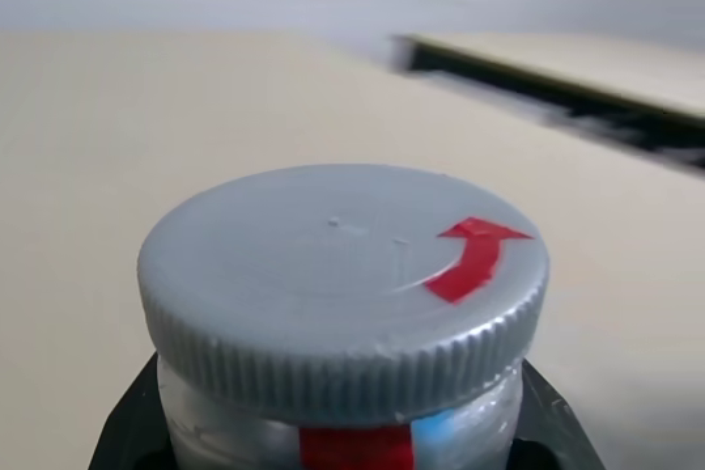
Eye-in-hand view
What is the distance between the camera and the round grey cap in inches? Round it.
3 inches

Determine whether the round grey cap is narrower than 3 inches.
yes

